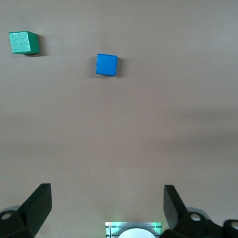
[request] how far do the fingers have to go forward to get to the blue cube seen at (106, 65)
Round it.
[reply] 34 cm.
[request] What would it take, sideways and vertically, for the arm to point at the blue cube seen at (106, 65)? Round it.
[reply] 2 cm left, 16 cm up.
